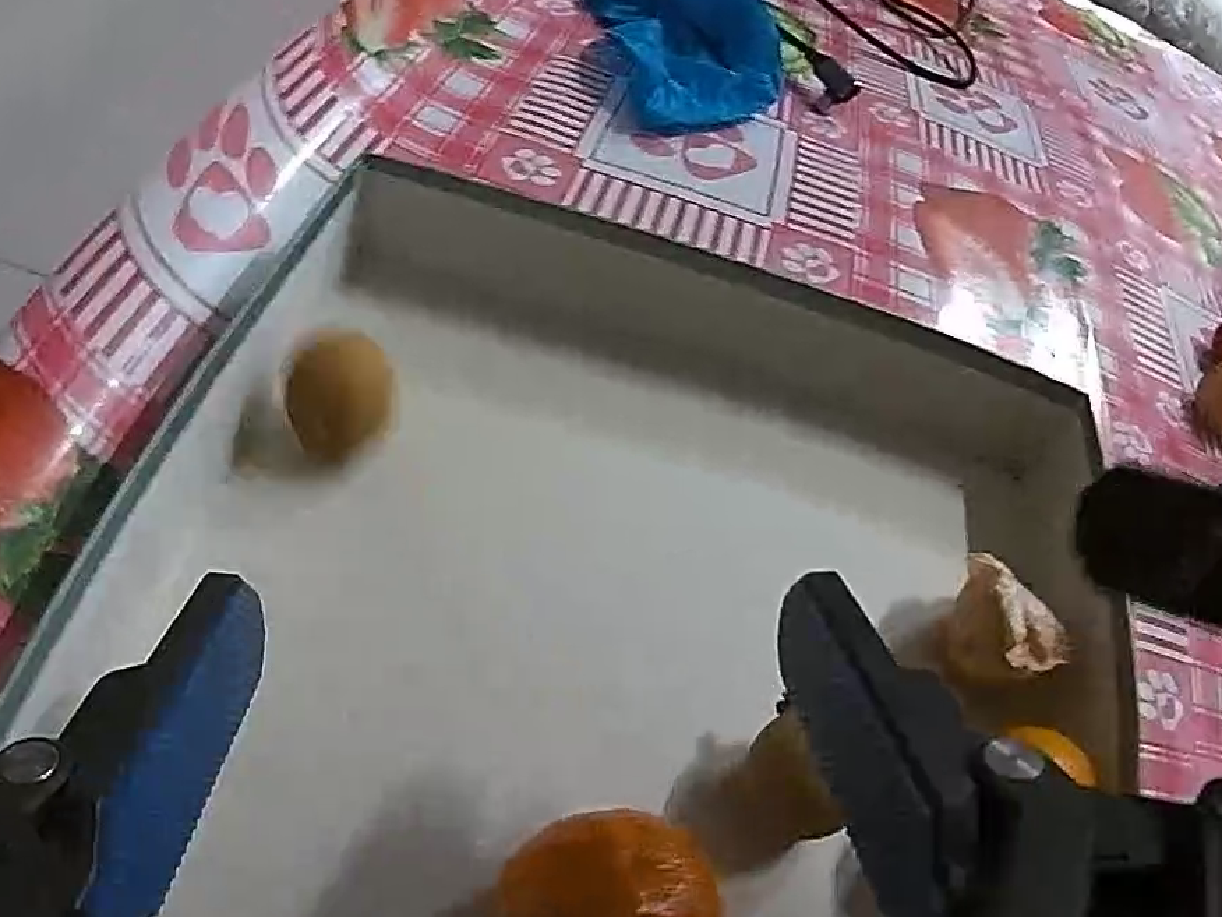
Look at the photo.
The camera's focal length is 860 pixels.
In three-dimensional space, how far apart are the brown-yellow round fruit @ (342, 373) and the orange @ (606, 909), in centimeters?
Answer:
It's about 11.7 cm.
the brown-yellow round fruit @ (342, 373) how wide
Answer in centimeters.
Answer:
Around 2.4 cm, I'd say.
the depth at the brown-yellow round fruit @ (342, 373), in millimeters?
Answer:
Approximately 179 mm.
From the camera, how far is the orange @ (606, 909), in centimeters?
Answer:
Close to 10.7 cm.
